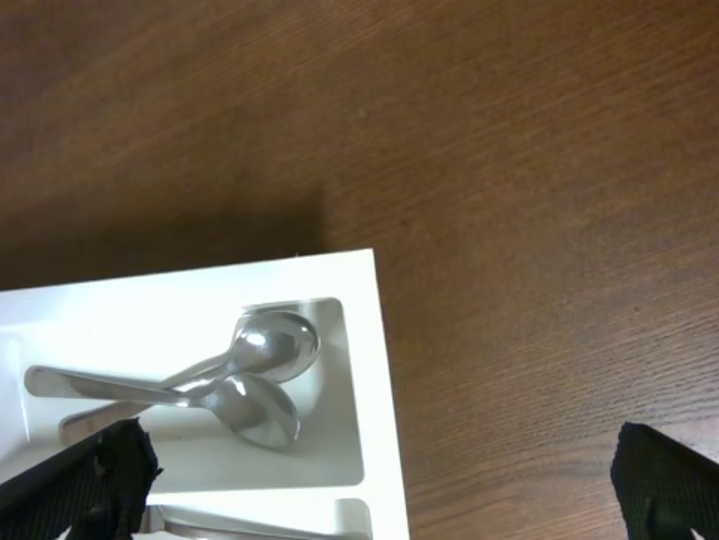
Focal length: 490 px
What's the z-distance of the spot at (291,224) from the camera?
288 mm
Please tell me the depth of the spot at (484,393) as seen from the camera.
274 mm
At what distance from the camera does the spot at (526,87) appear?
261 mm
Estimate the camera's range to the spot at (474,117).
267 mm
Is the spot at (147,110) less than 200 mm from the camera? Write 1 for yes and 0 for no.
0
